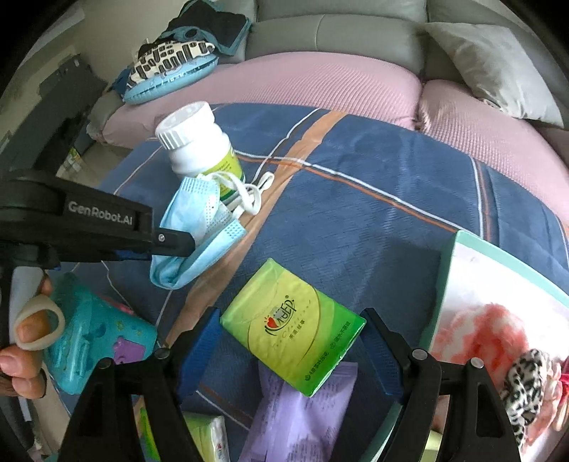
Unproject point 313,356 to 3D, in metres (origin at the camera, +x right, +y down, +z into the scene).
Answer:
(0.011, 0.047, 0.089)

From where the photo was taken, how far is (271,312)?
101 millimetres

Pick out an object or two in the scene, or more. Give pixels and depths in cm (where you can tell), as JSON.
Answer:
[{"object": "green tissue pack", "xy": [292, 327], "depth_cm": 9.6}, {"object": "turquoise toy", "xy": [92, 334]}, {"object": "purple pack", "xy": [302, 409], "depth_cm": 9.9}, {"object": "grey pillow", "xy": [491, 68]}, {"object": "teal-rimmed box", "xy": [474, 278], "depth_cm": 12.5}]

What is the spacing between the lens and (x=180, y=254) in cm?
13.7

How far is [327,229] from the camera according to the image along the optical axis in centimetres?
16.9

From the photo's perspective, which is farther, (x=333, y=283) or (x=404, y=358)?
(x=333, y=283)

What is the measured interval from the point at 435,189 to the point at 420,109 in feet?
0.974

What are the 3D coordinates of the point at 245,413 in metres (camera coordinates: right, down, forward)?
(-0.028, 0.108, 0.113)

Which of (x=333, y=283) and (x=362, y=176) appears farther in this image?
(x=362, y=176)

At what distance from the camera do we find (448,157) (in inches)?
7.61

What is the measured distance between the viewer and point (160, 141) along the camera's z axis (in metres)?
0.135

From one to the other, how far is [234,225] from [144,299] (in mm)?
120

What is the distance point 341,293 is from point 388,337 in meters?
0.064

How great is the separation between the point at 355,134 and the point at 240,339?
9.59 inches

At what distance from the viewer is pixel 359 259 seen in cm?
15.4

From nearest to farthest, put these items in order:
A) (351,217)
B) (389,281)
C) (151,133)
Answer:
(389,281)
(351,217)
(151,133)

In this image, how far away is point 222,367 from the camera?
13.1 centimetres

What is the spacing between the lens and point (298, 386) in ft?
0.277
